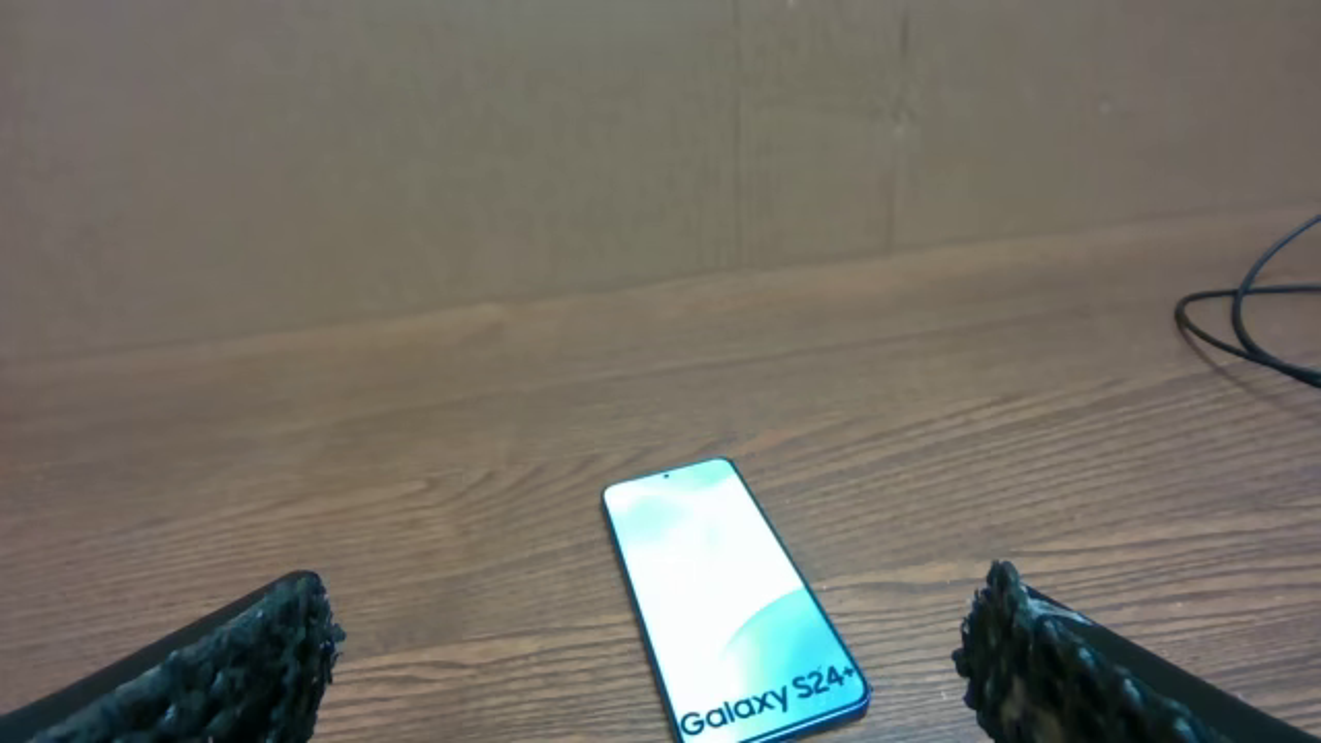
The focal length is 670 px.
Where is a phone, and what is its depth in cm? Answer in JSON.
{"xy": [758, 673], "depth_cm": 25.8}
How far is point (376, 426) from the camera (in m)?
0.44
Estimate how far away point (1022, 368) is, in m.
0.44
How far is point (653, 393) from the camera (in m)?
0.45
